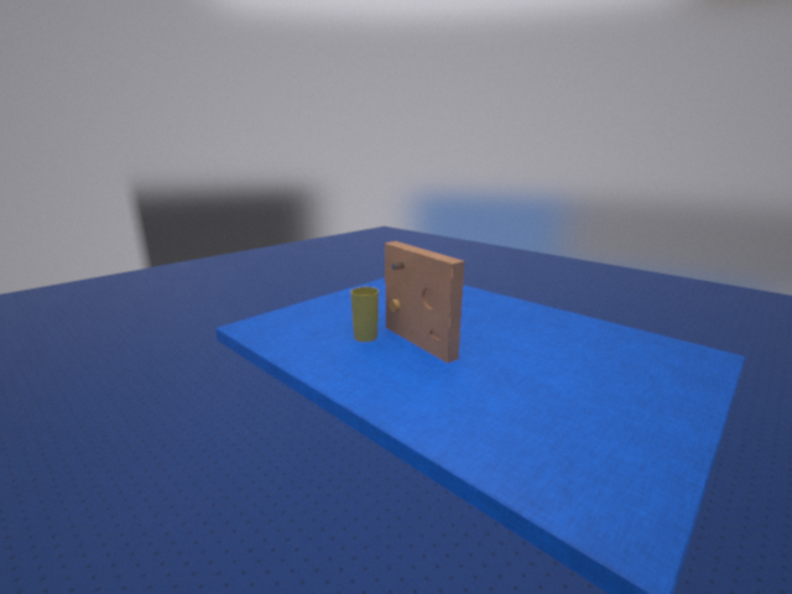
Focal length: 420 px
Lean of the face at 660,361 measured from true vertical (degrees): 90 degrees
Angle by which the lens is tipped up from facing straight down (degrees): 71 degrees
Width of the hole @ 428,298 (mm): 36 mm
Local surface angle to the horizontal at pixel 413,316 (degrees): 90 degrees
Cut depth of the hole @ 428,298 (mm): 7 mm
